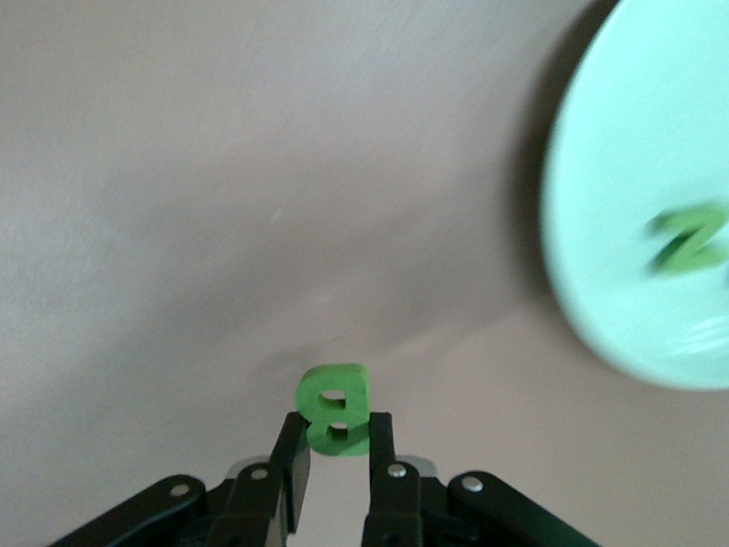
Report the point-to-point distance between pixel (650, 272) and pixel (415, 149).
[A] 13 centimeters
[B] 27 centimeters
A
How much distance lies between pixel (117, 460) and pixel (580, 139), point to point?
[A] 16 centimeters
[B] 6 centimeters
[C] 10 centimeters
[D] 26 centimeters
D
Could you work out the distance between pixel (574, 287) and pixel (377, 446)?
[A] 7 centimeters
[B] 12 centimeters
B
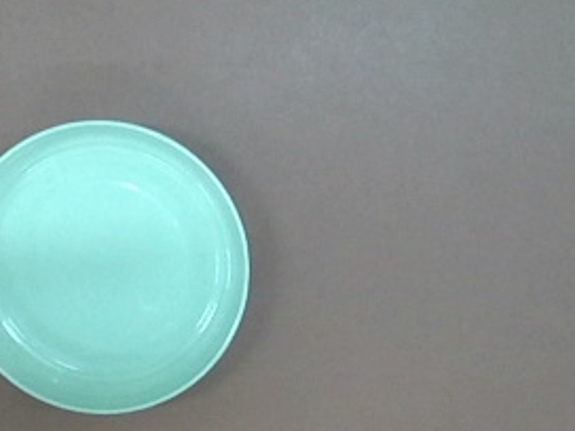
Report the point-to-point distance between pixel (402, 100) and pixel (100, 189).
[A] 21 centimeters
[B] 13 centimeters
A
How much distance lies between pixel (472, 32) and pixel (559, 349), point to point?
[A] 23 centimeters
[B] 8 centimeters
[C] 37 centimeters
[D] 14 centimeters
A
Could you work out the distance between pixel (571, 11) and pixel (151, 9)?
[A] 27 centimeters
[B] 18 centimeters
A
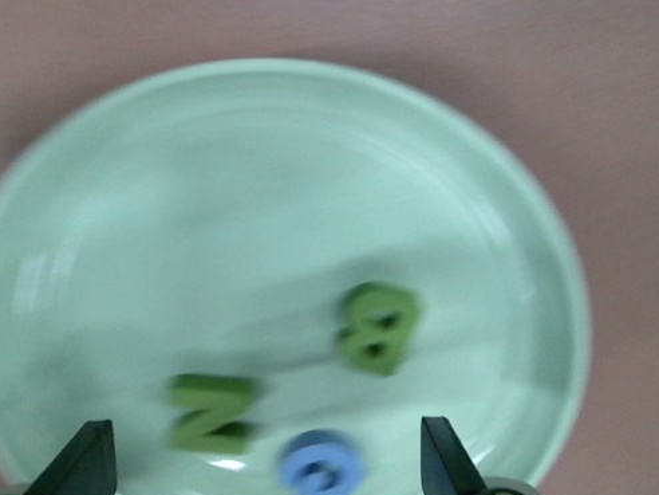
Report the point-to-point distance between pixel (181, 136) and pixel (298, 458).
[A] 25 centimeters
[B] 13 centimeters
B
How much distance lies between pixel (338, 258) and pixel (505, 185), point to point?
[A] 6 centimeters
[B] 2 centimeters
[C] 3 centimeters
A
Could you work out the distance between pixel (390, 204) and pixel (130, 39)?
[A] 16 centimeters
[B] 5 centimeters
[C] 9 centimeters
C
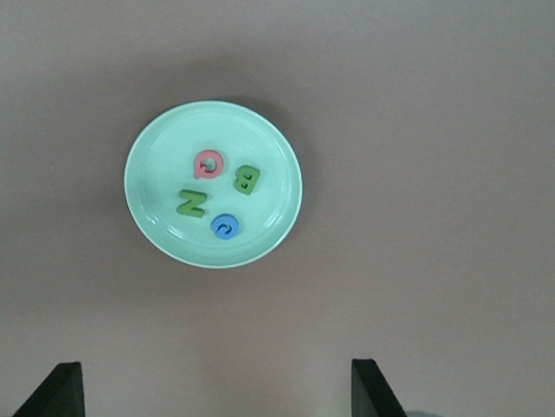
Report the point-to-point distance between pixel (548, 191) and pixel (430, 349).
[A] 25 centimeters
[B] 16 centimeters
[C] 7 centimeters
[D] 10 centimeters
A
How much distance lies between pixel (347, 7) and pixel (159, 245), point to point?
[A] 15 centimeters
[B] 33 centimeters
B
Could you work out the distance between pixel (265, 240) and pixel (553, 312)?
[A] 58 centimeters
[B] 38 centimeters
B
